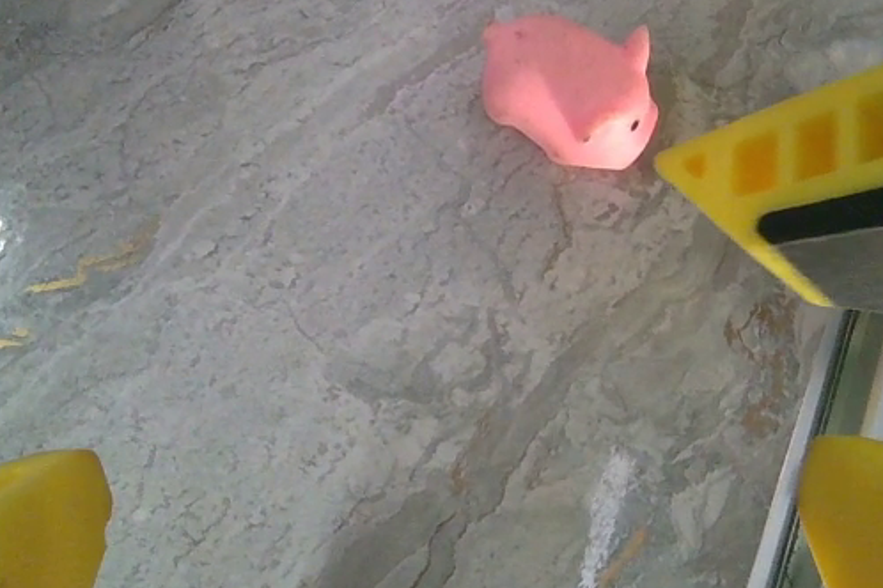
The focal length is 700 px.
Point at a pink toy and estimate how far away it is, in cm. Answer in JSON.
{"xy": [566, 87], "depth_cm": 16.3}
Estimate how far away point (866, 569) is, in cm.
8.1
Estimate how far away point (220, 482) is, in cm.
15.6
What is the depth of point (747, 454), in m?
0.171
